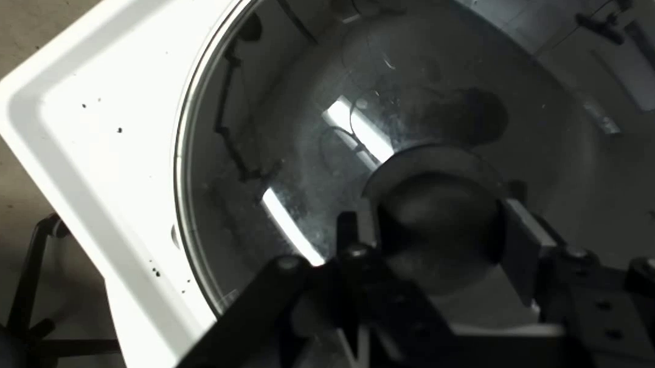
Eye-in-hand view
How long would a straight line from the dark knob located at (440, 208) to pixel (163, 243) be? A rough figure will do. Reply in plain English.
The vector from the dark knob located at (440, 208) to pixel (163, 243) has a length of 28 cm.

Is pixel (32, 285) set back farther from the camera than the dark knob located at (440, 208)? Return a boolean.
True

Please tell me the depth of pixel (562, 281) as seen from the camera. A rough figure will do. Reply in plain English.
The photo places pixel (562, 281) at a depth of 11 cm.

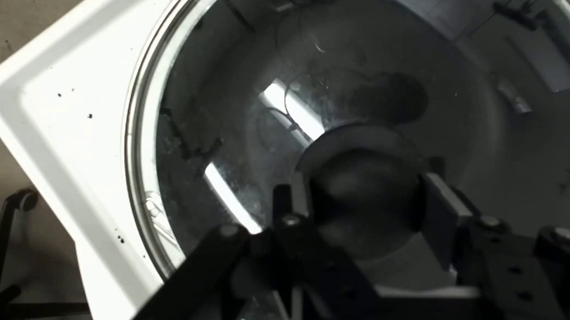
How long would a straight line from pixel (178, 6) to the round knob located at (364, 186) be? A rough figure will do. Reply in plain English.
The vector from pixel (178, 6) to the round knob located at (364, 186) has a length of 13 cm.

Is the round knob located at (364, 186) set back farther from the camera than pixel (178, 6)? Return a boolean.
False

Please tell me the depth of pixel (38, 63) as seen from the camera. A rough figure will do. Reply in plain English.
The photo places pixel (38, 63) at a depth of 34 cm.

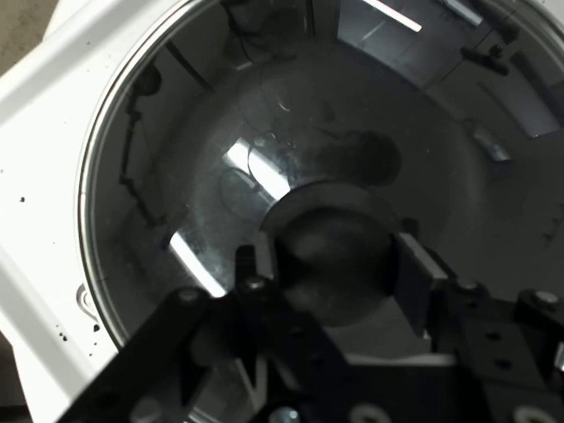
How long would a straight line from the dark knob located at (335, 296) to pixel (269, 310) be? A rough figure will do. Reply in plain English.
The vector from the dark knob located at (335, 296) to pixel (269, 310) has a length of 5 cm.

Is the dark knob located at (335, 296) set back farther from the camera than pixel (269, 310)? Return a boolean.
True

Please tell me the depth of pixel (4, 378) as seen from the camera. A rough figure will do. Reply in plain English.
The photo places pixel (4, 378) at a depth of 120 cm.

